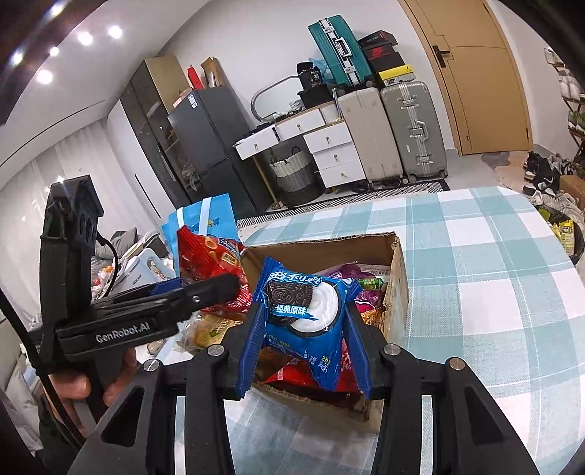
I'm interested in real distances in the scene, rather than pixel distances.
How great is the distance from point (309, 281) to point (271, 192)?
2154 millimetres

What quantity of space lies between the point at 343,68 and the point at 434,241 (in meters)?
1.530

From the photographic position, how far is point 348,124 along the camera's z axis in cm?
140.3

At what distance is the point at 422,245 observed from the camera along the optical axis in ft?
1.041

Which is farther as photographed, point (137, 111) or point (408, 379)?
point (137, 111)

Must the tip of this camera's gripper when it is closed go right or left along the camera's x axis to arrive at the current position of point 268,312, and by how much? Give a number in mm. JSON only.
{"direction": "left", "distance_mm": 19}

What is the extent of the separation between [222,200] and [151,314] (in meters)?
0.553

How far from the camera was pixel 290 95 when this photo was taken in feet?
5.555

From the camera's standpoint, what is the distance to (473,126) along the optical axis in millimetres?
1348

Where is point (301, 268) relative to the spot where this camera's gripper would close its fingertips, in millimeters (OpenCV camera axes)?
(-4, -18, 150)

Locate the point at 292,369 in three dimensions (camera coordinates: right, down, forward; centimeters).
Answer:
(-0.7, 7.2, 12.5)

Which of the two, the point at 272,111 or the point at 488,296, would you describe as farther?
the point at 272,111

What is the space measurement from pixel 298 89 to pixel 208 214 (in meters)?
1.744

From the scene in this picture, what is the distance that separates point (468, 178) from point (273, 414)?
1.784m

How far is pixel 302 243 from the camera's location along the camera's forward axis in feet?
0.825

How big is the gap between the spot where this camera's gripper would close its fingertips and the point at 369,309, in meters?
0.088

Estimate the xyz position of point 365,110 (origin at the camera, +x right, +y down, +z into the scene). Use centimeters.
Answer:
(42.8, -99.7, 129.1)

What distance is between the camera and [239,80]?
5.715 ft

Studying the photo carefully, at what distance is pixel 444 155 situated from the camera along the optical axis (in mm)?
1273

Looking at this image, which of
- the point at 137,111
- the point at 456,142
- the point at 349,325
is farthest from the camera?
the point at 137,111

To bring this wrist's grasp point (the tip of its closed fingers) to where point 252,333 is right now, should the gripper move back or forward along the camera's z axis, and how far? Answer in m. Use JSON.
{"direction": "back", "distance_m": 0.040}

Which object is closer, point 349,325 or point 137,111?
point 349,325

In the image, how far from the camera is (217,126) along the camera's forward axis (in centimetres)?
172.6

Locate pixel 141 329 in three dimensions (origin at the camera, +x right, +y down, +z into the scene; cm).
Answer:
(-9.1, 4.3, 9.7)

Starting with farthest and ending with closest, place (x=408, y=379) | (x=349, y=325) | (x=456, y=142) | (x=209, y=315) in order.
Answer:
(x=456, y=142) → (x=209, y=315) → (x=349, y=325) → (x=408, y=379)

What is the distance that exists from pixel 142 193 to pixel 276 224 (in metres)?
3.186

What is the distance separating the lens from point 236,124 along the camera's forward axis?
191.7 cm
